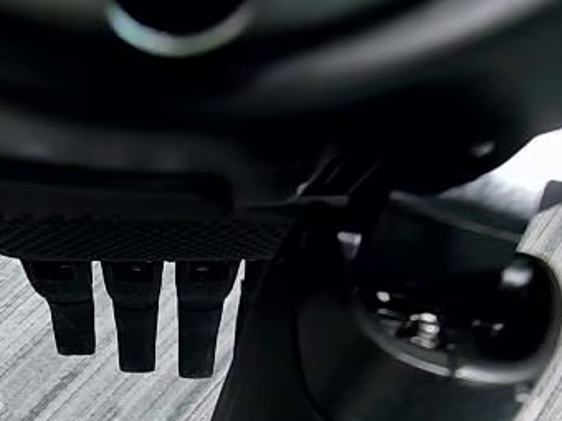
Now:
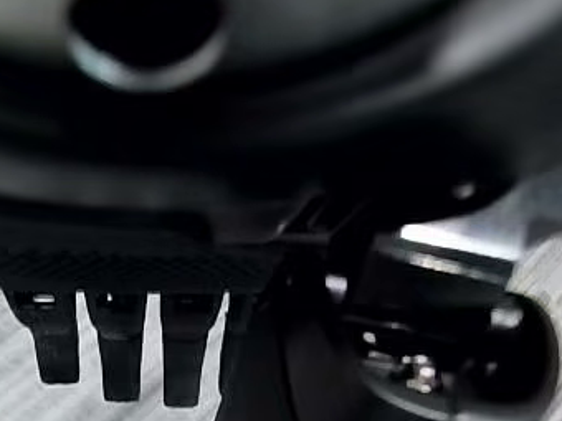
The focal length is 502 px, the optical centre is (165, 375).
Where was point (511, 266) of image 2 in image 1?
on the gripper
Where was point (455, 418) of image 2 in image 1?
on the gripper
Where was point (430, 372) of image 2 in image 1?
on the gripper
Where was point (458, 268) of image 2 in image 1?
moved
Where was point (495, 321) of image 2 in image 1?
on the gripper
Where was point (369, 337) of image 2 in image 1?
on the gripper
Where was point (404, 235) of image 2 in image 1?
moved
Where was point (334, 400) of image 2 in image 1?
on the gripper
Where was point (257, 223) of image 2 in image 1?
on the gripper
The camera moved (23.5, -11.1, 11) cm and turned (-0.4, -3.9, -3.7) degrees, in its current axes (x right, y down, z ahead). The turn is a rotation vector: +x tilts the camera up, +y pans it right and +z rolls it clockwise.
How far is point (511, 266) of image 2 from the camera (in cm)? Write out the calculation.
In image 1: it moves with the camera, so can't triangulate
Estimated depth ≈ 5.5 cm
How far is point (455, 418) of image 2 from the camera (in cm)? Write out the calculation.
In image 1: it moves with the camera, so can't triangulate
Estimated depth ≈ 4.6 cm
